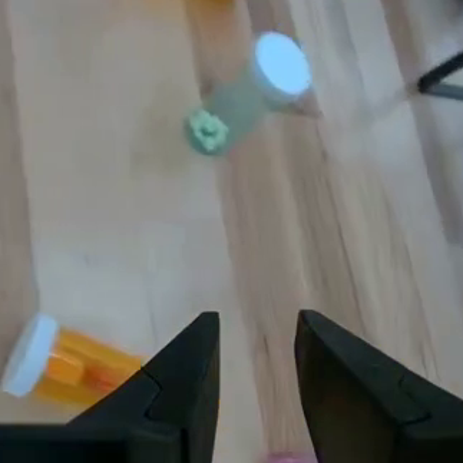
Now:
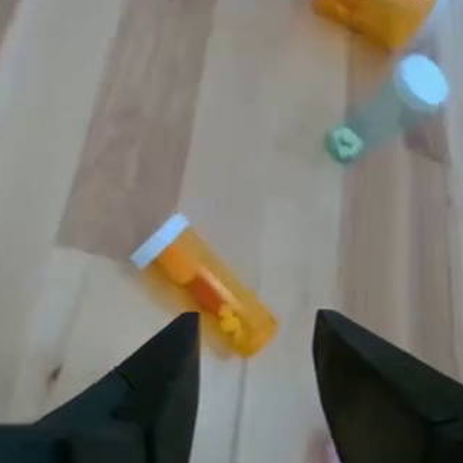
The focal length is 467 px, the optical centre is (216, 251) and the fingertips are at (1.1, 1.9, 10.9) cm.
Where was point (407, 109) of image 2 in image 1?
[270, 101]
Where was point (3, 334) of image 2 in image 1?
out of view
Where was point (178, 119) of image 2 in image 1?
[3, 168]
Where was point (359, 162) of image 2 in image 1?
[229, 150]
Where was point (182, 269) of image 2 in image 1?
[68, 370]
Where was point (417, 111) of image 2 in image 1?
[280, 102]
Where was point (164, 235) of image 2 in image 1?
[35, 349]
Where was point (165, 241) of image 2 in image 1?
[40, 356]
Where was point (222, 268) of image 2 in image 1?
[115, 347]
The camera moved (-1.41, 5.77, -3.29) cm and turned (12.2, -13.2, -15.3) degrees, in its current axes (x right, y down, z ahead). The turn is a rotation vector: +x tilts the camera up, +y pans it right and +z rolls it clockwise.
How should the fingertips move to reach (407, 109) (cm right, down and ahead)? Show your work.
Match in image 1: (270, 101)
Lens distortion: small
Corrected for the turn = (270, 101) rotated by (-12.2, 13.2, 15.3) degrees = (405, 233)
Parallax in y = 233 - 109 = 124 px
Pixels from centre = 233 - 251 = -18 px
Depth = (focal length × move down - pixels from centre × move ahead) / parallax = (467 × 5.77 - (-18) × (-3.29)) / 124 = (2694.59 - 59.22) / 124 = 2635.37 / 124 = 21.3 cm
Right of the camera = (x - centre x) × depth / focal length = (407 - 216) × 21.3 / 467 = 8.7 cm
Down from the camera = (y - centre y) × depth / focal length = (109 - 251) × 21.3 / 467 = -6.5 cm
From the fingertips = (right, down, depth) - fingertips = (8.7, -6.5, 21.3) - (1.1, 1.9, 10.9) = (7.6, -8.4, 10.4) cm
Is that point where the fingertips would close? no
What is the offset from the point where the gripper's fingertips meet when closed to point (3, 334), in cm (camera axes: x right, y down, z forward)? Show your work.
Match in image 1: out of view, so can't triangulate
Depth ≈ 16.9 cm
Right of the camera = (x - centre x) × depth / focal length = (3 - 216) × 16.9 / 467 = -7.7 cm
Down from the camera = (y - centre y) × depth / focal length = (334 - 251) × 16.9 / 467 = 3.0 cm
From the fingertips = (right, down, depth) - fingertips = (-7.7, 3.0, 16.9) - (1.1, 1.9, 10.9) = (-8.8, 1.1, 6.0) cm
Is that point where the fingertips would close? no
